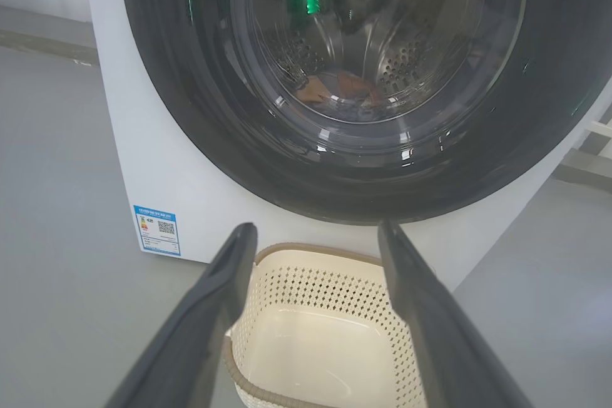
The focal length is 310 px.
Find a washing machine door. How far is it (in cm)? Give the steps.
Pixel: (176, 114)
Opposite edges: (157, 91), (599, 91)
Size in pixels = 599 − 157 = 442 px
Physical size ≈ 45.0 cm
Depth = focal length × physical size ÷ size in pixels = 310 × 45.0 ÷ 442 = 31.6 cm
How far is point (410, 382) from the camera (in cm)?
43.0
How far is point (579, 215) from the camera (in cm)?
104.2
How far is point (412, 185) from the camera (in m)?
0.38
